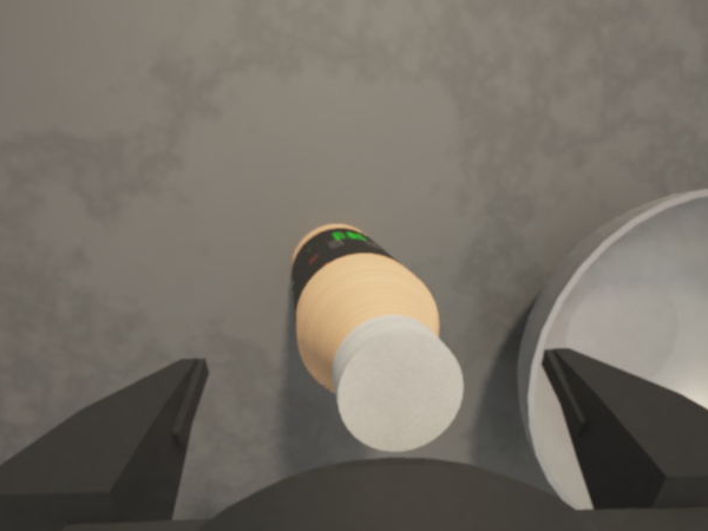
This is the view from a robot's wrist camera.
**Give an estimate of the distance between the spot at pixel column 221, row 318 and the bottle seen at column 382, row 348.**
0.154 meters

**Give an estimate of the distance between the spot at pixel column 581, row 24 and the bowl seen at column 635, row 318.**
0.160 meters

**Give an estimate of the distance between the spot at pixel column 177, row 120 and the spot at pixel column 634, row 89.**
0.230 meters

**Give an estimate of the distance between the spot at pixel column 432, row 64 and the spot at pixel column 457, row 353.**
0.151 meters

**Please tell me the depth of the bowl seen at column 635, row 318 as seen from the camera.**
0.276 meters

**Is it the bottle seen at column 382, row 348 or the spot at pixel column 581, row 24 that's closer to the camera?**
the bottle seen at column 382, row 348

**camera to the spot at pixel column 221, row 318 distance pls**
0.246 meters

